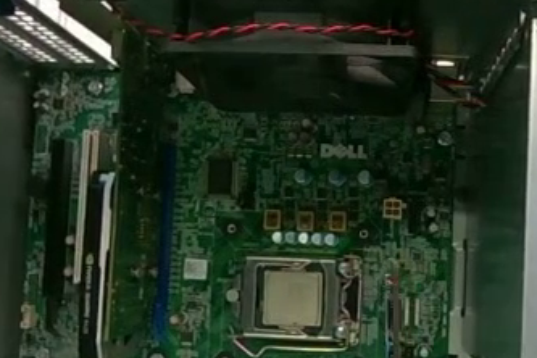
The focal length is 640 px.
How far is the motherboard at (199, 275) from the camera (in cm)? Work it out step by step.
Physical size ≈ 24.1 cm
Edge pixels: (28, 260), (450, 299)
Size in the image = √((450 - 28)² + (299 - 260)²) = 424 px
Depth = focal length × physical size / size in the image = 640 × 24.1 / 424 = 36.4 cm
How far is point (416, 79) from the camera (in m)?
0.27
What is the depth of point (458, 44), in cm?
27.8
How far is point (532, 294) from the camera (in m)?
0.22
